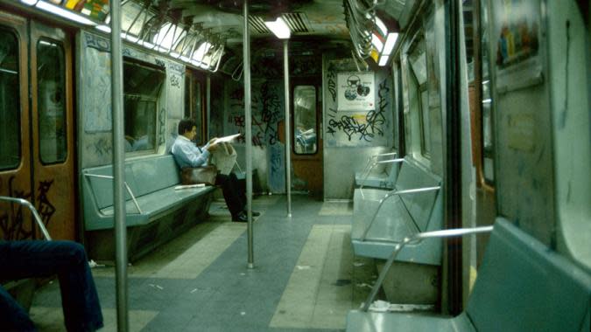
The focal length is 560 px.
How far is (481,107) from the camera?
374cm

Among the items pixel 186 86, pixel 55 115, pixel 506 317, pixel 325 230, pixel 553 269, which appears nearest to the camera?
pixel 553 269

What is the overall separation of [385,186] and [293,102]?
3754 mm

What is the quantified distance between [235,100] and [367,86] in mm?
2818

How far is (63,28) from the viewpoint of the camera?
5.36 m

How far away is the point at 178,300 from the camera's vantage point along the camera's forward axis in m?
4.52

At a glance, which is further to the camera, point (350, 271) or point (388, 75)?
point (388, 75)

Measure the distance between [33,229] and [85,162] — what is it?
3.19 feet

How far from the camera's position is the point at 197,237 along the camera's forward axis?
23.5 feet

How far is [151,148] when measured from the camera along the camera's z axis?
25.6 ft

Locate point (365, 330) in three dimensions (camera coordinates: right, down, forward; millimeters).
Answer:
(310, 731, 2498)

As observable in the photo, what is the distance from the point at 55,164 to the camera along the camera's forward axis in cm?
524

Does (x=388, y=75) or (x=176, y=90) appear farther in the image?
(x=388, y=75)

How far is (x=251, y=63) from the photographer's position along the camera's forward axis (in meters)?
11.0

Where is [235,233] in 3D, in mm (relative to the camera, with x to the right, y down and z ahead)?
(-785, 881, 7328)

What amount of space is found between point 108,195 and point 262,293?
87.4 inches

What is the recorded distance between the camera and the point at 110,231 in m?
5.72

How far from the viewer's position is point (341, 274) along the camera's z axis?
5250 mm

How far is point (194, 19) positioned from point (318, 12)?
69.3 inches

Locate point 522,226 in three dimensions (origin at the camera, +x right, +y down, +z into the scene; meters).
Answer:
(0.91, 0.24, 2.26)

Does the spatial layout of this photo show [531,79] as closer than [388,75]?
Yes

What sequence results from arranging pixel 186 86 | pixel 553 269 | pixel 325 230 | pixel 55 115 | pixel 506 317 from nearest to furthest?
pixel 553 269, pixel 506 317, pixel 55 115, pixel 325 230, pixel 186 86

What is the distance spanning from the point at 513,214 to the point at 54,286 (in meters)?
4.07
